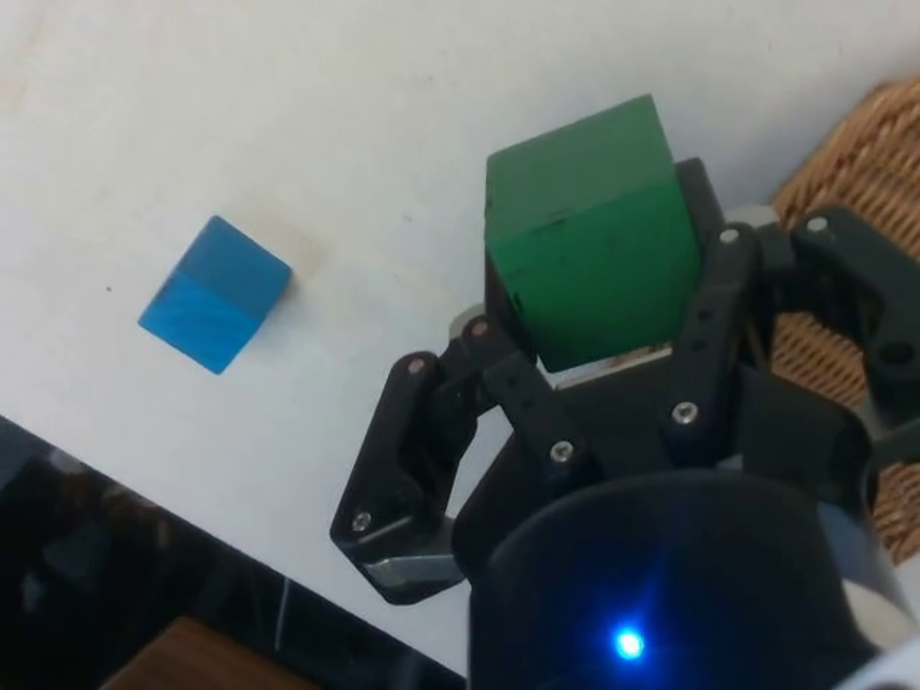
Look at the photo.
9.7cm of clearance, enough for the blue block at pixel (224,286)? Answer: Yes
What is the depth value of the blue block at pixel (224,286), in centimetres? Number only. Answer: 43.5
Tell me the actual length of the blue block at pixel (224,286). Give it in centimetres. Number only. Answer: 6.7
